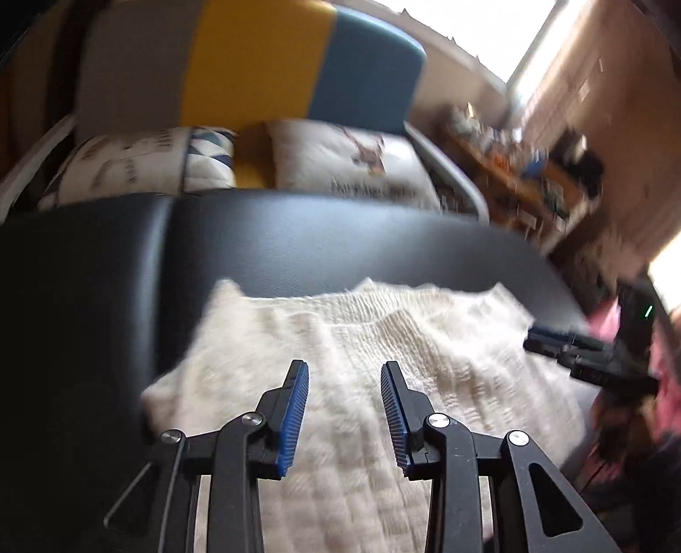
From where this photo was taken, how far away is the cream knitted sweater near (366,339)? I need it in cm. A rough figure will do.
23 cm
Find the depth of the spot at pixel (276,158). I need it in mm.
641 mm
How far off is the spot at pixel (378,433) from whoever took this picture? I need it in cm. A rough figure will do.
17 cm
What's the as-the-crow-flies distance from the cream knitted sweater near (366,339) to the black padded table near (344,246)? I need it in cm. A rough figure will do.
11 cm
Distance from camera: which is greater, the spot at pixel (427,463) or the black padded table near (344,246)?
the black padded table near (344,246)
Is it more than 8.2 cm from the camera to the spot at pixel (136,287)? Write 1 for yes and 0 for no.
1
